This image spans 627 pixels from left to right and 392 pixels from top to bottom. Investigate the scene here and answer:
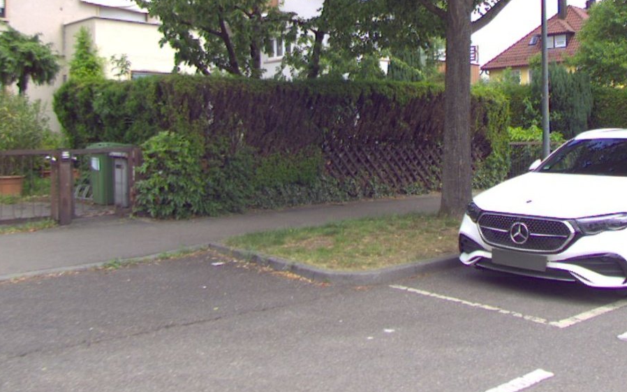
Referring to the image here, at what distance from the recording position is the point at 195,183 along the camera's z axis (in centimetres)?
1046

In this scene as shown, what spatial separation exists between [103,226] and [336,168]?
4703 millimetres

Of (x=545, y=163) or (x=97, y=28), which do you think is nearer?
(x=545, y=163)

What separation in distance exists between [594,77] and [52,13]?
17489 millimetres

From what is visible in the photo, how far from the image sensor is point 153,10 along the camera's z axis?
1229 cm

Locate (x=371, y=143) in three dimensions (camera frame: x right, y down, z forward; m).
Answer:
(1.11, -0.97, 13.25)

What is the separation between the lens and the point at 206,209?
10.8 meters

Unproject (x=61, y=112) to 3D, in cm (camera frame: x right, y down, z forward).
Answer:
(-478, -151, 1311)

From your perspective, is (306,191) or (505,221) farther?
(306,191)

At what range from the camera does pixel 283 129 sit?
11.8m

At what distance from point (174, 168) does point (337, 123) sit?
11.1 feet

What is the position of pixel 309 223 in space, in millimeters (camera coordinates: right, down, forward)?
(-45, 352, 9474)

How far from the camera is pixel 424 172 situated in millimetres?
14317

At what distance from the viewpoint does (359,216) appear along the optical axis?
9.82 m

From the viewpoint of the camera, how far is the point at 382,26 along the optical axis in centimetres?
1257

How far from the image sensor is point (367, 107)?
1304 cm

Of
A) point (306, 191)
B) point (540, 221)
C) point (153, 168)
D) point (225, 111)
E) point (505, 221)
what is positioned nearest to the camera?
point (540, 221)

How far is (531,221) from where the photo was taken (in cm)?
621

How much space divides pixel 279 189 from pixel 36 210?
381 centimetres

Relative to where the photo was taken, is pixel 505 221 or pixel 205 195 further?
pixel 205 195

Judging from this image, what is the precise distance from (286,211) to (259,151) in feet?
4.14

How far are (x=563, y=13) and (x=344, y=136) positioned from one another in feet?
156

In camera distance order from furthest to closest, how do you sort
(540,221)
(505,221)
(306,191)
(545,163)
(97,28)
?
(97,28)
(306,191)
(545,163)
(505,221)
(540,221)
